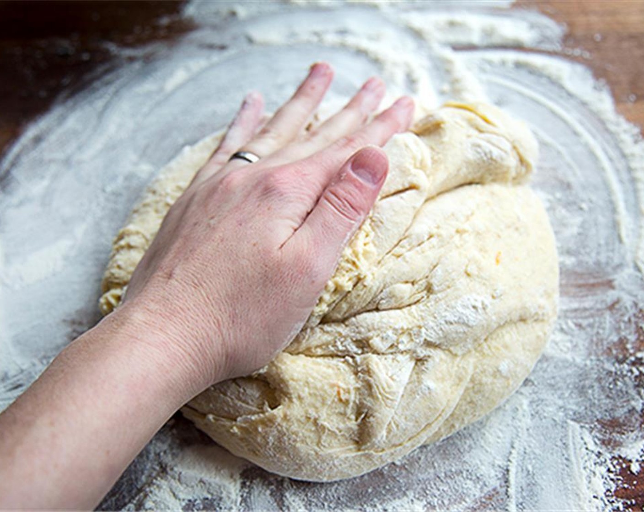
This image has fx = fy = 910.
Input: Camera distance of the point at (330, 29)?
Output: Somewhere near 69.7 cm.
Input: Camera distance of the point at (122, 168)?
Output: Somewhere near 62.0 cm.
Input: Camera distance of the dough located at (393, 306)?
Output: Somewhere near 47.5 cm.
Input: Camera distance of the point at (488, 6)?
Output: Somewhere near 70.0 cm.
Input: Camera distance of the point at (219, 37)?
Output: Somewhere near 69.5 cm.
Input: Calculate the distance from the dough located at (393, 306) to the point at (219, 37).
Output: My estimate is 31.5 cm.
